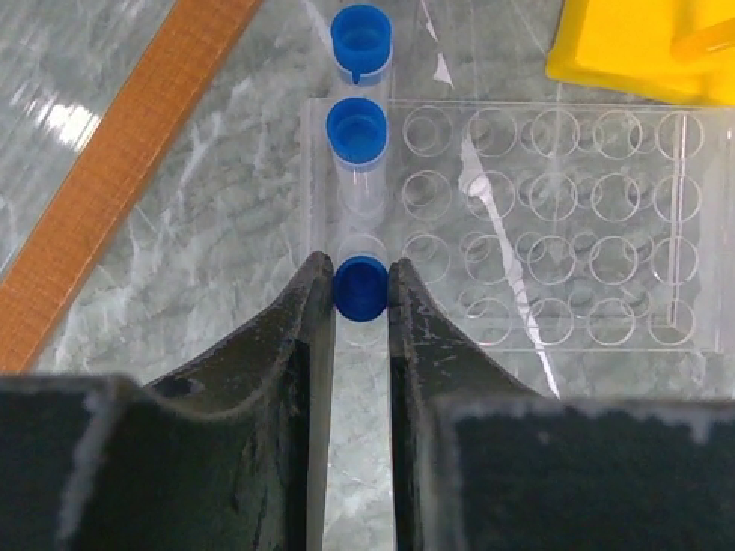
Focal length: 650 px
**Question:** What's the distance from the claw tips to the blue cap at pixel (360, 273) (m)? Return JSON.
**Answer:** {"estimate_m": 0.012}

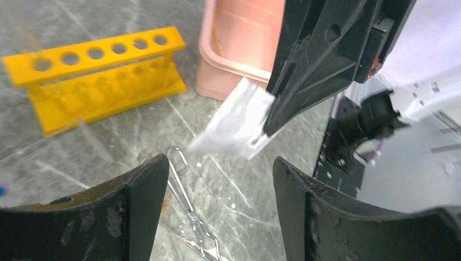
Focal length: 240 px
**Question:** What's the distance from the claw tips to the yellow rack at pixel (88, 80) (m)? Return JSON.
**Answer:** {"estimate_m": 0.338}

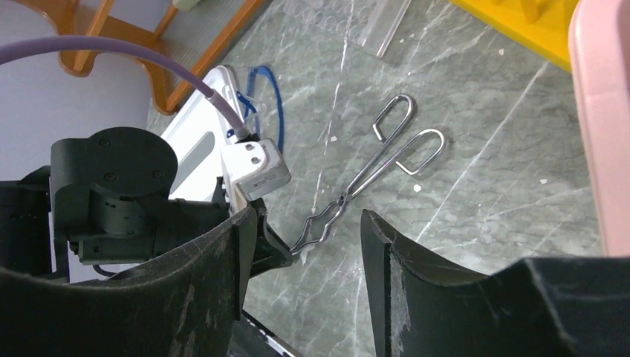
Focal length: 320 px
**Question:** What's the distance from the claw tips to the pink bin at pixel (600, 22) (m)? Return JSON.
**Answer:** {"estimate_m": 0.130}

